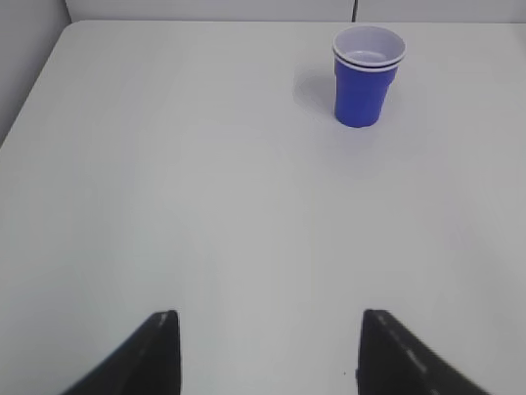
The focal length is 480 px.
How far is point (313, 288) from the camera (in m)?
0.406
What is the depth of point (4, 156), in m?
0.511
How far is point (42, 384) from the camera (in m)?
0.355
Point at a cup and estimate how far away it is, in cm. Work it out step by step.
Location: (368, 74)
Opposite edges: (369, 25), (369, 125)
Apparent size = 125 - 25 = 100 px
Physical size ≈ 10.4 cm
Depth = focal length * physical size / apparent size = 480 * 10.4 / 100 = 49.9 cm
